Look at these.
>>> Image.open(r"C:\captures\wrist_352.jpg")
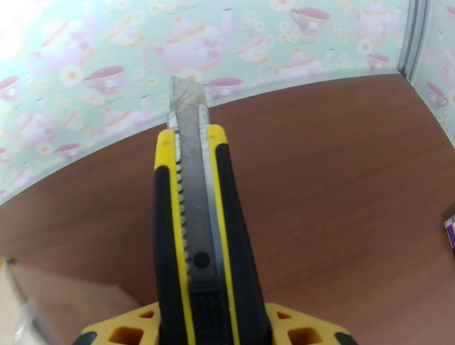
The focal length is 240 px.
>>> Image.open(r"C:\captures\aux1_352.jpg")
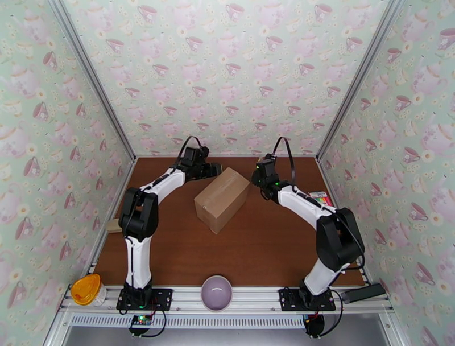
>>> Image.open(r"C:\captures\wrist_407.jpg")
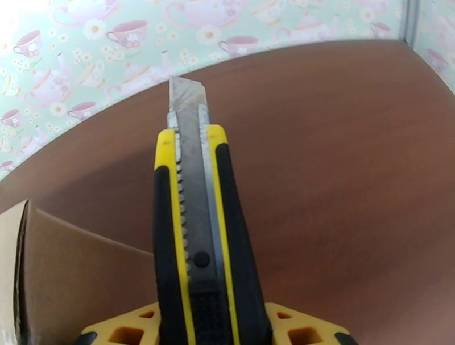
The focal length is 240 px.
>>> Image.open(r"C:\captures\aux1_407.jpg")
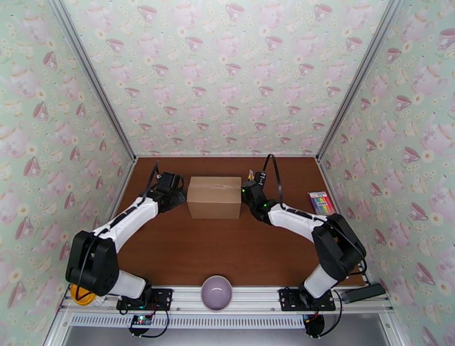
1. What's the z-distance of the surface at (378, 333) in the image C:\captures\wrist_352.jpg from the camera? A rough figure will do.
~7 in
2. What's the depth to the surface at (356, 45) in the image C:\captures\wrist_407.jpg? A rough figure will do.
~12 in
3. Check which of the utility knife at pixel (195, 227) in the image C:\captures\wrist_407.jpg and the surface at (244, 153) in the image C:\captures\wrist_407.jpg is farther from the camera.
the surface at (244, 153) in the image C:\captures\wrist_407.jpg
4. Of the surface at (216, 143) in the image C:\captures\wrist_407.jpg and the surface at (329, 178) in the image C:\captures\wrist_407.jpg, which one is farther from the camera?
the surface at (329, 178) in the image C:\captures\wrist_407.jpg
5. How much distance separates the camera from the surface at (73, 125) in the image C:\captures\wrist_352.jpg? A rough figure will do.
~14 in
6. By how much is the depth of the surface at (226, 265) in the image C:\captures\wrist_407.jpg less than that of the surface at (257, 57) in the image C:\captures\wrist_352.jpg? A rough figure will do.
10 in
